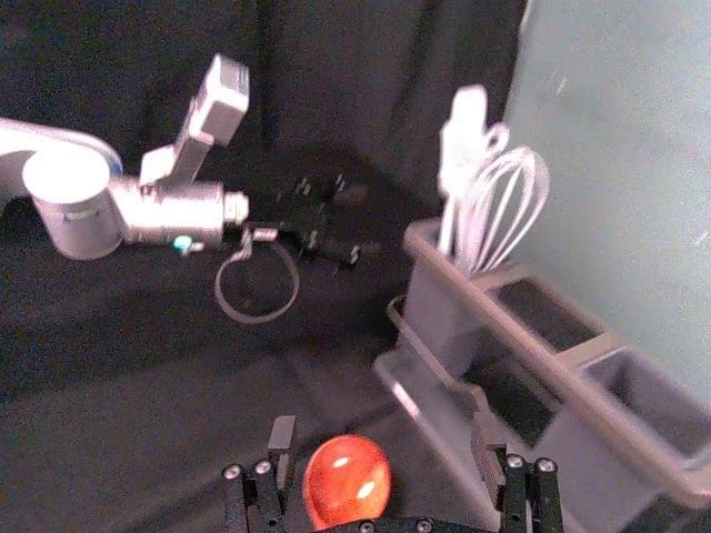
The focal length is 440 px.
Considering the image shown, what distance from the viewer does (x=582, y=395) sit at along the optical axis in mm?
228

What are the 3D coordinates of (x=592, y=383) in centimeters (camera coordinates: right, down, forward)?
(12.7, 6.2, 23.1)

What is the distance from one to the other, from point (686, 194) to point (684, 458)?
2.049 feet

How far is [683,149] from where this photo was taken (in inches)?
25.90

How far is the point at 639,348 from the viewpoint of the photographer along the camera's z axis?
2.592 feet

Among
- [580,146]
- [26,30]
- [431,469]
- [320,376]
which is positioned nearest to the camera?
[431,469]

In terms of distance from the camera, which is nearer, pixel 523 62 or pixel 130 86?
pixel 130 86

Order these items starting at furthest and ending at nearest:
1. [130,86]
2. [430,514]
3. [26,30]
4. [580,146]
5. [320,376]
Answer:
[580,146]
[130,86]
[26,30]
[320,376]
[430,514]

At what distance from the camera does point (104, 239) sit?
15.04 inches

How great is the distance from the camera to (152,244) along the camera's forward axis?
55.3cm

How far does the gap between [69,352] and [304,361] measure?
0.722 feet

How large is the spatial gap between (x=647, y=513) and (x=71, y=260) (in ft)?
2.06

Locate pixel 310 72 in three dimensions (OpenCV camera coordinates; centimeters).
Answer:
(-8.1, -35.8, 79.9)

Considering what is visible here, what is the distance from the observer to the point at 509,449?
1.223 ft

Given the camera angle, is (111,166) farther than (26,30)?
No

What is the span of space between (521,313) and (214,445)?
260 millimetres

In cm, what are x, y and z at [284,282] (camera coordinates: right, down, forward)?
(-8.3, 1.8, 52.3)

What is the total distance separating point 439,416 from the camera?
1.291ft

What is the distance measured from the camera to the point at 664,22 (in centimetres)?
64.0

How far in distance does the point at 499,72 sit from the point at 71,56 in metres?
0.73

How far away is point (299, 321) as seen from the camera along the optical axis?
0.48 metres

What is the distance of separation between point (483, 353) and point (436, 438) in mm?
139

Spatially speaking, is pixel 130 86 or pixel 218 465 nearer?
pixel 218 465
